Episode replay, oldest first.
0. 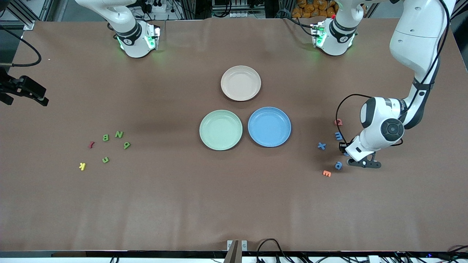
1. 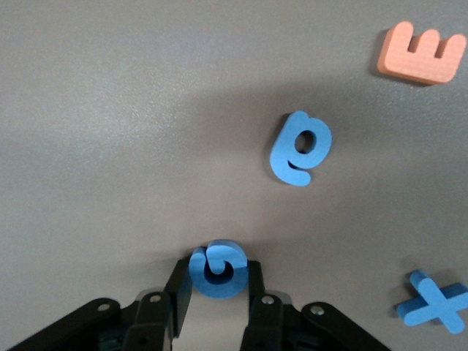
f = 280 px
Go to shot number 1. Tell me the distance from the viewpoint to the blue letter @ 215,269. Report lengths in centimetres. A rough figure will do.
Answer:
15 cm
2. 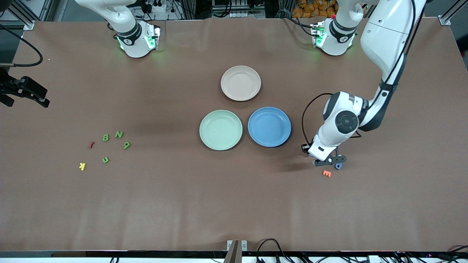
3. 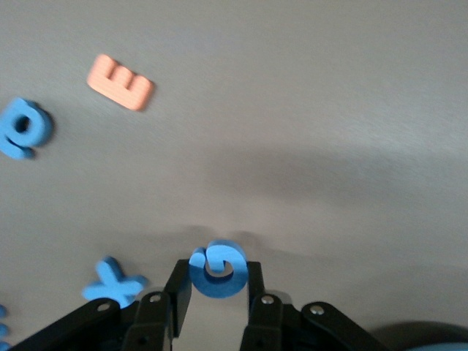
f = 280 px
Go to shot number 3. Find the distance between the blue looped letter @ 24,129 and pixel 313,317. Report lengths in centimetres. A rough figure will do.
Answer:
19 cm
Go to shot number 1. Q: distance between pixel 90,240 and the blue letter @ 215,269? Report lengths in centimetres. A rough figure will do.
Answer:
7 cm
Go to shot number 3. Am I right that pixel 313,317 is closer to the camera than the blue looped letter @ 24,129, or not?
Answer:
yes
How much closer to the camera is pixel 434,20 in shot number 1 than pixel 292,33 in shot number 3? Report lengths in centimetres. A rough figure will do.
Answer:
4 cm
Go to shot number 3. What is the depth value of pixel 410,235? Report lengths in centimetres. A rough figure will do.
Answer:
18 cm
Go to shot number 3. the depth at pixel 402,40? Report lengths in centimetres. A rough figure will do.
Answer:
16 cm
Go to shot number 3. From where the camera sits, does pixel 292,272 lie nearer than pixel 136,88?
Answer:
no
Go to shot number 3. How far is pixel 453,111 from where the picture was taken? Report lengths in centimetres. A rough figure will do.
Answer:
17 cm
